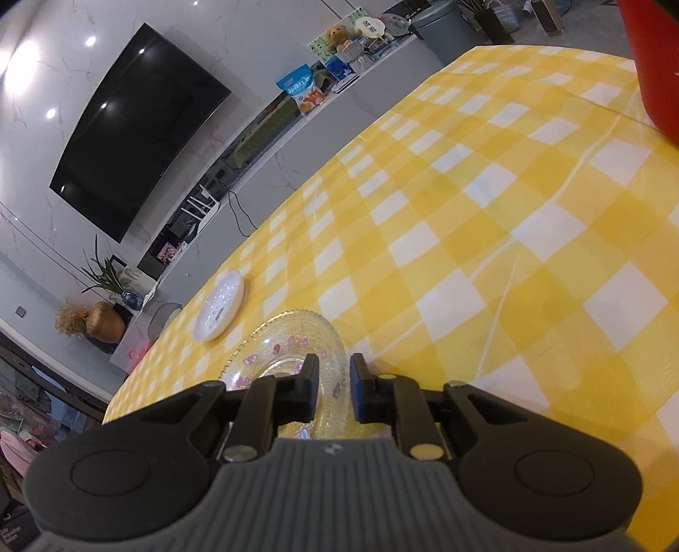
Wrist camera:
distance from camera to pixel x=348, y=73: 55.8 in.
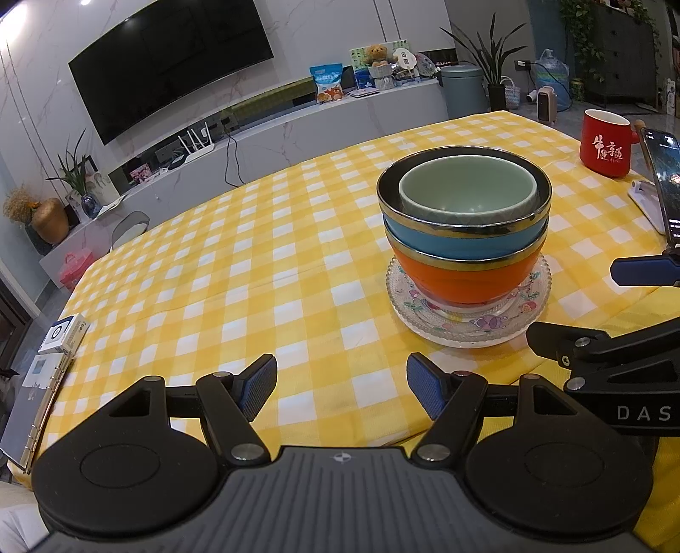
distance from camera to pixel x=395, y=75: 62.9 in.
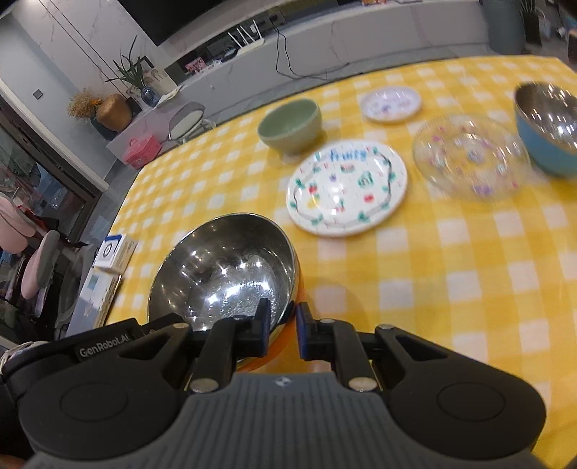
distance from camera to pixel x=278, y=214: 13.4 in.
